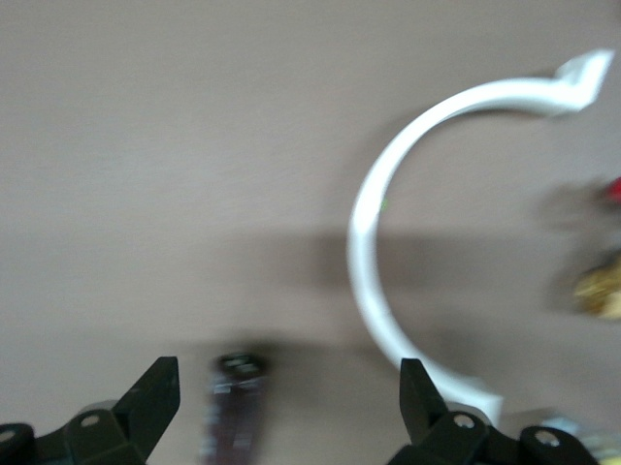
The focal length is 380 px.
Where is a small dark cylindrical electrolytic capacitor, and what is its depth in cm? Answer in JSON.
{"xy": [238, 383], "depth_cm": 18.6}
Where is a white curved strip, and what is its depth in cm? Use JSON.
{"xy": [572, 91], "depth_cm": 17.6}
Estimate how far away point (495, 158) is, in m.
0.20
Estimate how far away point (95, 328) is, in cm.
21.3
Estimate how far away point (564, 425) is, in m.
0.21
